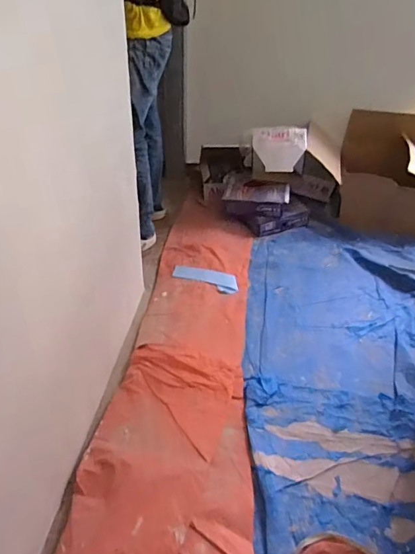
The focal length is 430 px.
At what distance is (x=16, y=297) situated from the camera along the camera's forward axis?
695 mm

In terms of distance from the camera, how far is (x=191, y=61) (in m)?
1.987

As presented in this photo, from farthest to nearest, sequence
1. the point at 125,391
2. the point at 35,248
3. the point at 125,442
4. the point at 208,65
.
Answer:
the point at 208,65 → the point at 125,391 → the point at 125,442 → the point at 35,248

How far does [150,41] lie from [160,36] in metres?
0.043

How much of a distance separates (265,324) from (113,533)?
76.2 centimetres

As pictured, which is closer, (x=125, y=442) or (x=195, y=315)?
(x=125, y=442)

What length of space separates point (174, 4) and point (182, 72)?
609 mm

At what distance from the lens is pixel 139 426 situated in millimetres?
1066

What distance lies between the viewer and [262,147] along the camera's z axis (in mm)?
1792

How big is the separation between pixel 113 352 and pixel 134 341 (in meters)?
0.120

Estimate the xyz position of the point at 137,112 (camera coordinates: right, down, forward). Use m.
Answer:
(-0.247, -0.576, 1.503)

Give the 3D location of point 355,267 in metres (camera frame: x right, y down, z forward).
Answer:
(0.583, -0.038, 1.689)

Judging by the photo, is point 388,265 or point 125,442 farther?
point 388,265

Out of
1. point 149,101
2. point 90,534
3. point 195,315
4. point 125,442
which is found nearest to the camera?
point 90,534

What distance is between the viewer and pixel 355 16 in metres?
1.885

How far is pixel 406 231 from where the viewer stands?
1.848 m

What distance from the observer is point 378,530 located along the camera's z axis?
2.999 ft

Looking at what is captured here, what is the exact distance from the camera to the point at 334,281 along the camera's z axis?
1609mm

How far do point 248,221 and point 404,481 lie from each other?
1129 millimetres

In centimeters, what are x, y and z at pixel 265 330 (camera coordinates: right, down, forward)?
(18.7, 17.4, 138.2)

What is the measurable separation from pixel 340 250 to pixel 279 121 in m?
0.770

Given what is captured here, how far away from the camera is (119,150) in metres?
1.108

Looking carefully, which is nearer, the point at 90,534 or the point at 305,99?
the point at 90,534
